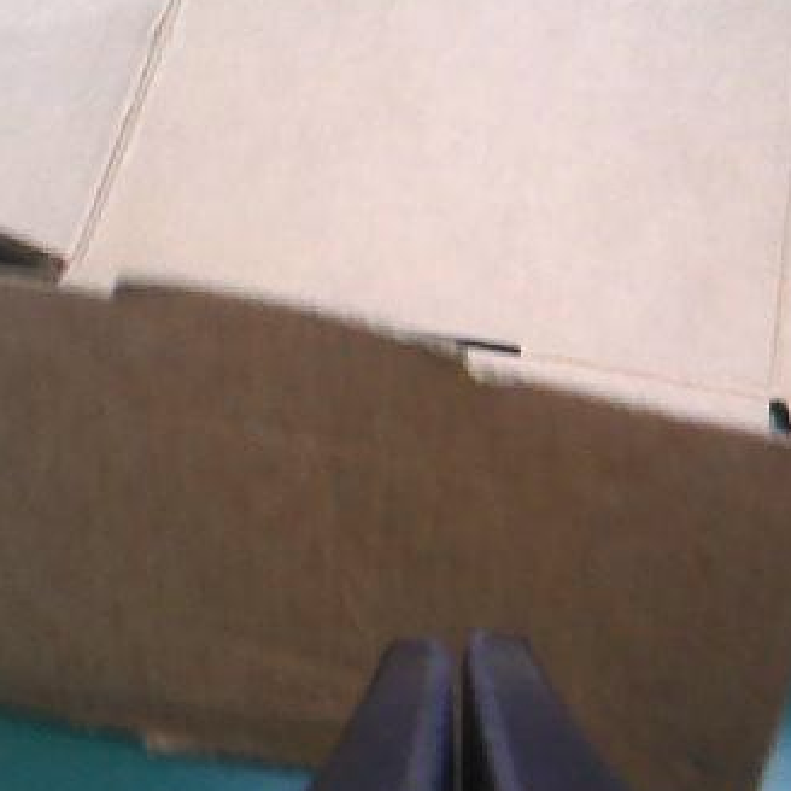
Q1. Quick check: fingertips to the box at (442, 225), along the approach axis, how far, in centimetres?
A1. 20

